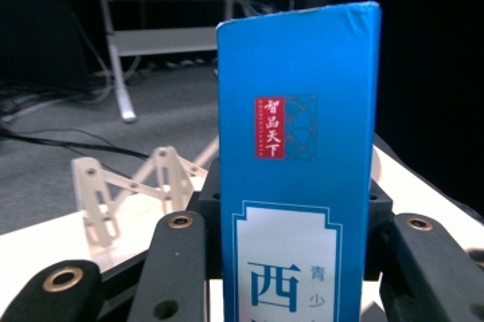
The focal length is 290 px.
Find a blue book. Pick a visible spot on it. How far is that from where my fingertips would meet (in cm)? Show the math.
Where the fingertips would meet: pixel (282, 177), depth ≈ 11.2 cm
Blue book: pixel (299, 55), depth ≈ 6.2 cm
Forward = object depth - fingertip depth = 6.2 - 11.2 = -5.0 cm
Right of the fingertips ≈ -0.1 cm
Down from the fingertips ≈ -2.9 cm
Straight-line distance = √(forward² + right² + down²) = √((-5.0)² + (-0.1)² + (-2.9)²) = 5.8 cm
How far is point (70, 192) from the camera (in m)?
1.245
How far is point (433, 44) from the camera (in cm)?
110.1
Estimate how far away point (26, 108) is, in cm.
165.7
